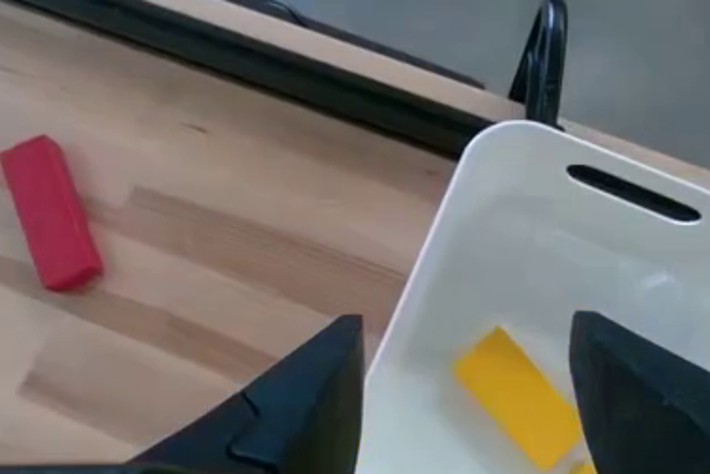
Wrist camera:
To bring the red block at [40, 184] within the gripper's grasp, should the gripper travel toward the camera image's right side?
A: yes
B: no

B

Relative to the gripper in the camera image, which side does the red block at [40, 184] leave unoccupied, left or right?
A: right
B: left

A

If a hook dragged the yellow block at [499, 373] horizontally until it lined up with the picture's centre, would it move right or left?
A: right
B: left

B

